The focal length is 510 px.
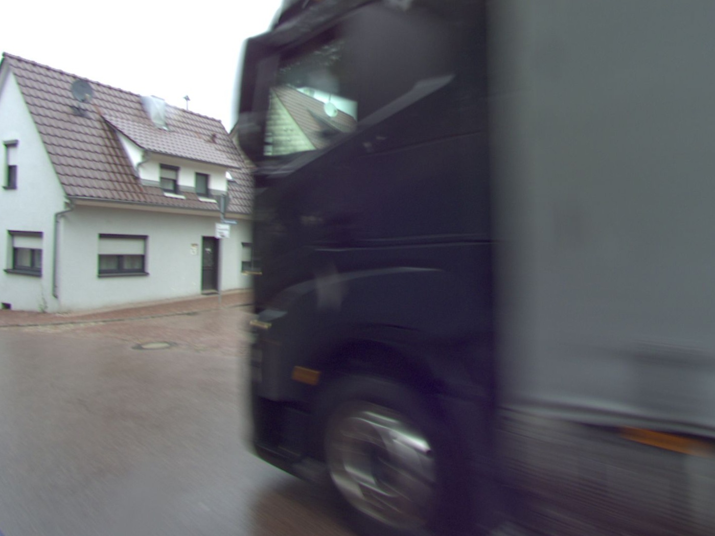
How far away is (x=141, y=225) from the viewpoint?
1594 centimetres

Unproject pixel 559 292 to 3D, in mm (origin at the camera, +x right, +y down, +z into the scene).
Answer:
(754, 86, 1875)

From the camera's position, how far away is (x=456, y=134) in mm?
2232

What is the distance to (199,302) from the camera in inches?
670

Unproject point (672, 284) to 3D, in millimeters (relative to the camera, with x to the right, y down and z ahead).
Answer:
(1055, 55, 1673)

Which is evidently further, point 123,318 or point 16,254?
point 16,254

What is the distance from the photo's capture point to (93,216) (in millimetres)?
14608

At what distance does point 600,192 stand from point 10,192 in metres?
17.5

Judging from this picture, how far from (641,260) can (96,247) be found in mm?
15469

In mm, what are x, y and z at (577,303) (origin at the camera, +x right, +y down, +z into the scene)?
(806, 124, 1837)

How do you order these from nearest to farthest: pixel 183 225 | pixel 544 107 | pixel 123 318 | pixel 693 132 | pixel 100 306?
pixel 693 132, pixel 544 107, pixel 123 318, pixel 100 306, pixel 183 225

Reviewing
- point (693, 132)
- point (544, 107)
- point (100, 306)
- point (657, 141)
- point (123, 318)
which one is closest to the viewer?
point (693, 132)

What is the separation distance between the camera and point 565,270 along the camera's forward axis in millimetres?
1848

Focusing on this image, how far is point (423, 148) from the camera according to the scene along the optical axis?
2381mm

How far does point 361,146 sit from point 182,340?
8101 millimetres

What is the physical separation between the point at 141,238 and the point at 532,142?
1588 cm

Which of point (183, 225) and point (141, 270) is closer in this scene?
point (141, 270)

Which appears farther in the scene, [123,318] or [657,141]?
[123,318]

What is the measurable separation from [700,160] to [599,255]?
0.43m

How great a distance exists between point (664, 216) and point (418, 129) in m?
1.11

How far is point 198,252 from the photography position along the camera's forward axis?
17925mm

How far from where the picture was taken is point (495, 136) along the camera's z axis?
6.93 ft

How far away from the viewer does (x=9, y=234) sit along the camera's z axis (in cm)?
1545
